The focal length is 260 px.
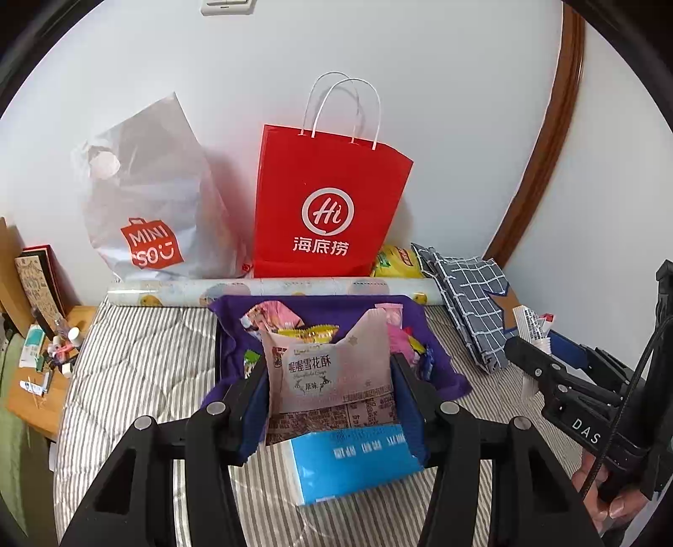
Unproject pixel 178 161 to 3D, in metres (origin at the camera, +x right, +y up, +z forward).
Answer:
(-0.195, 0.168, 0.258)

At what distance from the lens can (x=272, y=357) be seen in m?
0.10

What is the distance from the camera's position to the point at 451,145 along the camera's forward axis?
448 millimetres

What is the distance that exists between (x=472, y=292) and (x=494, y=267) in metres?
0.15

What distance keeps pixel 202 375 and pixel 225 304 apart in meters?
0.11

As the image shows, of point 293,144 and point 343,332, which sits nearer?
point 293,144

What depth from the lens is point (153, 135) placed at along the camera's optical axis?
0.672 feet

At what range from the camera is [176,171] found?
262 mm

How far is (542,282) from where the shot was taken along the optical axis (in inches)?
21.06

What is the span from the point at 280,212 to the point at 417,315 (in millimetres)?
292

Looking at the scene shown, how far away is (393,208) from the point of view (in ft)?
1.33

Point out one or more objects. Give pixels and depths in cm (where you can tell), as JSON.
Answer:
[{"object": "wooden bedside table", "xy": [43, 414]}, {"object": "striped quilted mattress cover", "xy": [139, 361], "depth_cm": 28.0}]

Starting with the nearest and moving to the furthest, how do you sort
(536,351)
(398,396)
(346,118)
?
1. (398,396)
2. (536,351)
3. (346,118)

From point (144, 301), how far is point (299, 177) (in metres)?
0.31

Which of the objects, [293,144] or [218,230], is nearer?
[293,144]

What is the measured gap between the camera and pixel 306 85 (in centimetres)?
32.4

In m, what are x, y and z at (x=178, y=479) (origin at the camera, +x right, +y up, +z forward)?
(-0.165, -0.200, 0.186)

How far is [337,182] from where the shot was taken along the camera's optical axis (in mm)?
365
